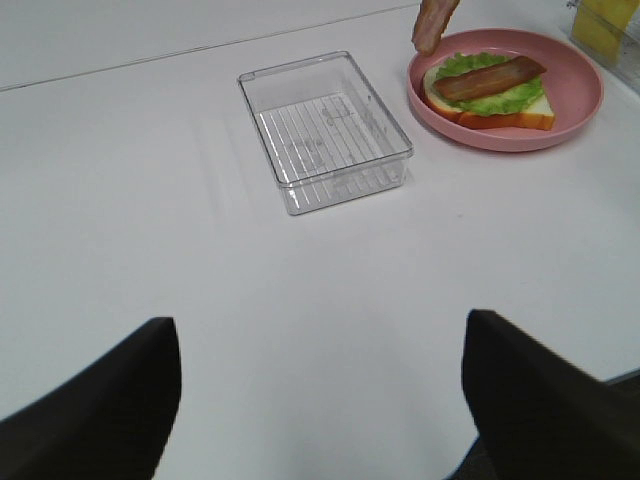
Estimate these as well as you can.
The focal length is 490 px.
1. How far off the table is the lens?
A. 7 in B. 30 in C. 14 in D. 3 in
C.
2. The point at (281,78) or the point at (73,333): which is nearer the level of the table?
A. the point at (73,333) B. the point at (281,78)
A.
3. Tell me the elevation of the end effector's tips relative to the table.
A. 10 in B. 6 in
A.
